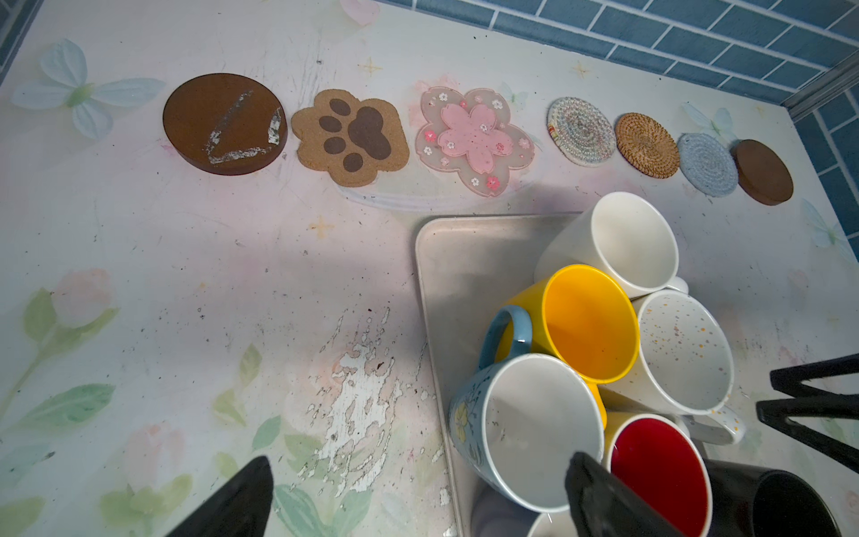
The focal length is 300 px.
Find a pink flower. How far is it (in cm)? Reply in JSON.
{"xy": [478, 144], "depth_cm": 37.3}
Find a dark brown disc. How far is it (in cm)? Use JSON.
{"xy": [225, 118], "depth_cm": 29.9}
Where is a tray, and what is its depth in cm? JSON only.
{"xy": [475, 254], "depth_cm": 32.6}
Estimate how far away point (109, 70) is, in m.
0.29
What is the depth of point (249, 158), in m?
0.29
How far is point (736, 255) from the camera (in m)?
0.43
